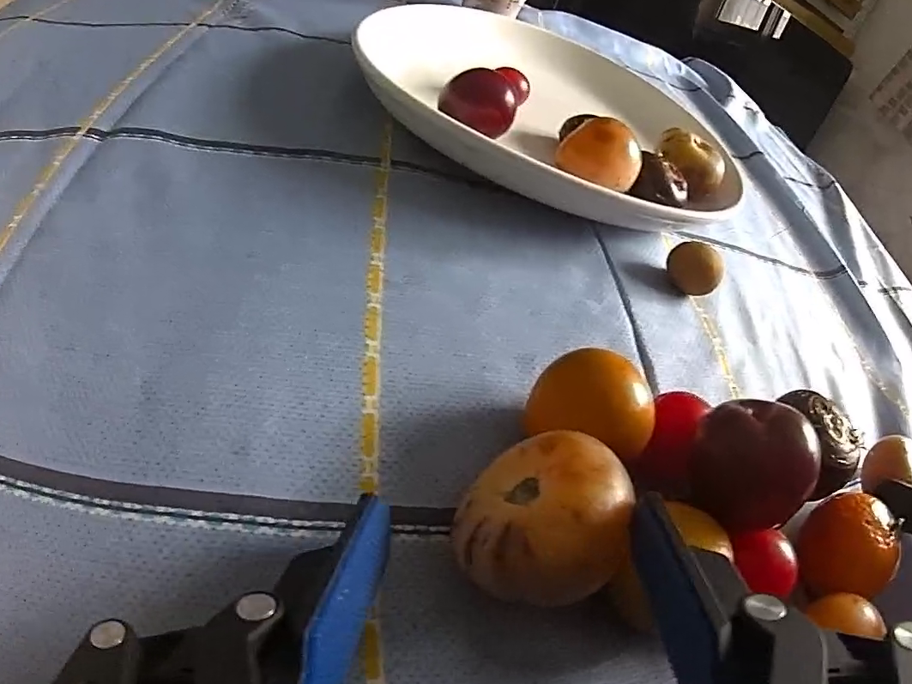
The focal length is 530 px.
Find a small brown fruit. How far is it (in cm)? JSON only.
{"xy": [695, 267], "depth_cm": 23.9}
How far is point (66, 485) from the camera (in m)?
0.101
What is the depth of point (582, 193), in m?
0.211
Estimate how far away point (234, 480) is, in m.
0.124
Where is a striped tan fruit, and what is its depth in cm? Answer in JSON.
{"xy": [547, 527], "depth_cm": 11.3}
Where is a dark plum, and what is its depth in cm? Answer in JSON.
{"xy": [757, 463], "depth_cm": 12.8}
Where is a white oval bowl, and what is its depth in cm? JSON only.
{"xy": [431, 42], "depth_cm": 30.5}
